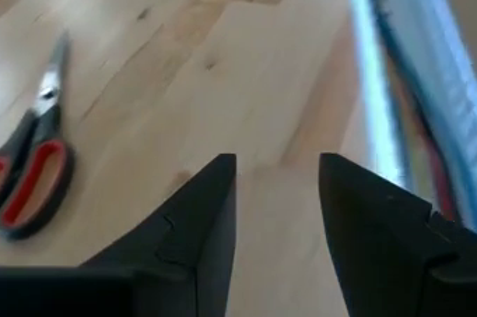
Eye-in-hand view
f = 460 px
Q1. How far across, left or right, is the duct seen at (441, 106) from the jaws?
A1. Best guess: 12 cm to the right.

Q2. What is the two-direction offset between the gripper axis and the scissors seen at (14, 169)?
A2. Move 15 cm to the left and 9 cm down.

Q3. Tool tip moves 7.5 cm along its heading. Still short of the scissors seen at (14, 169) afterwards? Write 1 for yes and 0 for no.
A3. 1

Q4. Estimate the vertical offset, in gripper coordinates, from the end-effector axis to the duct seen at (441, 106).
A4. The TCP, moving up or down in the gripper frame to center on the duct seen at (441, 106), needs to go 5 cm down.

